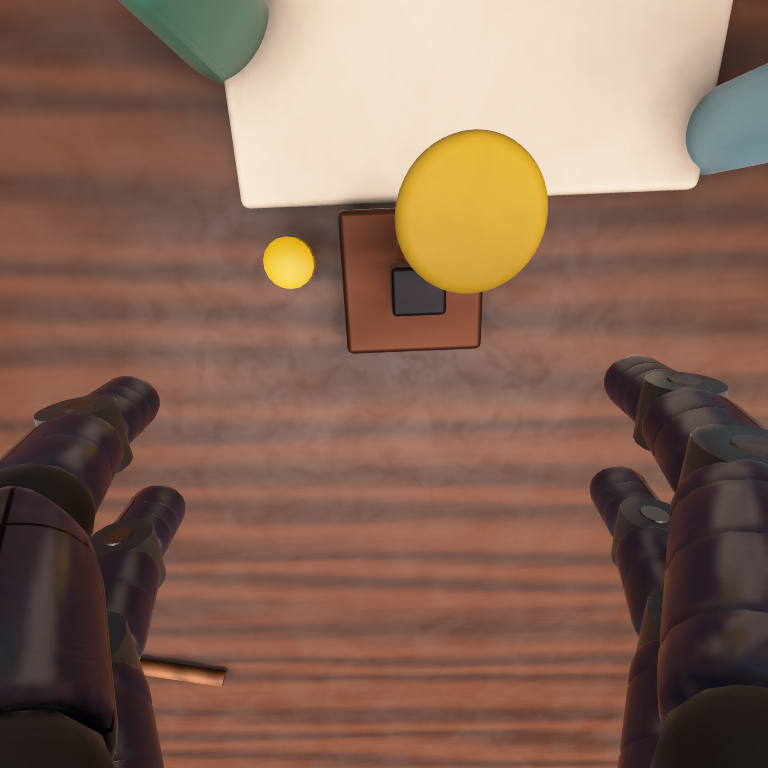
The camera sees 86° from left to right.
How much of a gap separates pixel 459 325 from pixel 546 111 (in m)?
0.16

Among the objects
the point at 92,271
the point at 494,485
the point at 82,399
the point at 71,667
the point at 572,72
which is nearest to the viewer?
the point at 71,667

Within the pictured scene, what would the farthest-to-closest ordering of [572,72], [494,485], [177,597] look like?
[177,597]
[494,485]
[572,72]

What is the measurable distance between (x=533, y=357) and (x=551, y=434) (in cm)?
8.1

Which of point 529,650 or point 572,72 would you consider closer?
point 572,72

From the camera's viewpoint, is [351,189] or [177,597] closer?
[351,189]

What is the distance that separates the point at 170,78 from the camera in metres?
0.29

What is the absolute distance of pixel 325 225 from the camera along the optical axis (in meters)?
0.33

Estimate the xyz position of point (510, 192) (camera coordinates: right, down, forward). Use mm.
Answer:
(32, -48, 103)

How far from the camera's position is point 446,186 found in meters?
0.10

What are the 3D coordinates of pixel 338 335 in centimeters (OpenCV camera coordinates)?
(-4.0, -4.2, 35.9)

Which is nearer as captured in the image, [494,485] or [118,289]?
[118,289]

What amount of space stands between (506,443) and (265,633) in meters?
0.35

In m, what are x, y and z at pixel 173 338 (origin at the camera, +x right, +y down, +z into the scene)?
(-0.184, -0.040, 0.358)

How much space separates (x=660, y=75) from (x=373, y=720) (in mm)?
718

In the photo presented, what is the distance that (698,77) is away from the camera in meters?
0.29

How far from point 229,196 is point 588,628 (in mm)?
580

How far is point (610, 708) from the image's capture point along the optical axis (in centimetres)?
52.1

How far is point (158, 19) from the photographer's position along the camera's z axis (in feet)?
0.68

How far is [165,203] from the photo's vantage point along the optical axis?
12.70 inches

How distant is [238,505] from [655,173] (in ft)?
1.51

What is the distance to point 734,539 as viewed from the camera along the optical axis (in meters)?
0.06

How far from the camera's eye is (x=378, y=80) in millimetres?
287
